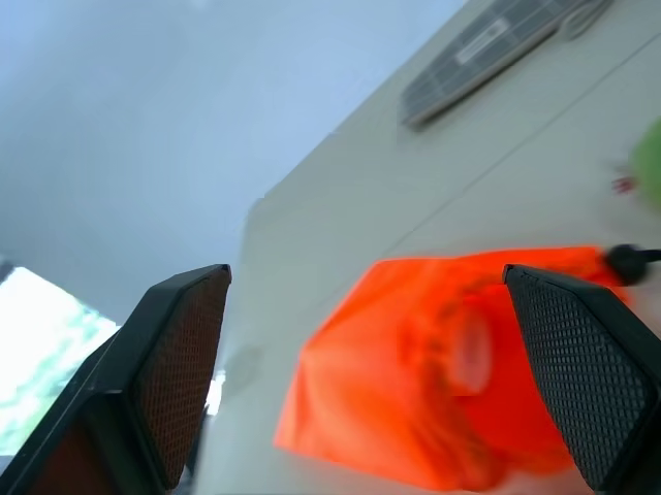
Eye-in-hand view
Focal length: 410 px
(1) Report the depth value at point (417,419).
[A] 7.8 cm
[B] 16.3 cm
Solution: [B] 16.3 cm
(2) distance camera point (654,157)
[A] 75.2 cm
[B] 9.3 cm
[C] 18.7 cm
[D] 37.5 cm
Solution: [C] 18.7 cm
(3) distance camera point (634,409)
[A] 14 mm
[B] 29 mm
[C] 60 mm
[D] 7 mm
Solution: [C] 60 mm
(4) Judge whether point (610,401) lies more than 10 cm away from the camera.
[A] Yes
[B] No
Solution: [B] No
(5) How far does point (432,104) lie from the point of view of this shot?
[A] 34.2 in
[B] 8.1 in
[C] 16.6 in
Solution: [C] 16.6 in
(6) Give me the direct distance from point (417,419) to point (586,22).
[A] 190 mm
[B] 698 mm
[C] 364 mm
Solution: [C] 364 mm
